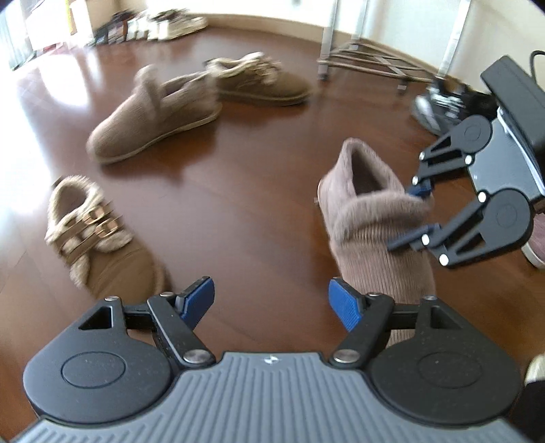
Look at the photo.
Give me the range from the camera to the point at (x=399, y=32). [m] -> 0.635
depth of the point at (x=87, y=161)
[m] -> 0.413
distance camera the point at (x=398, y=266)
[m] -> 0.215
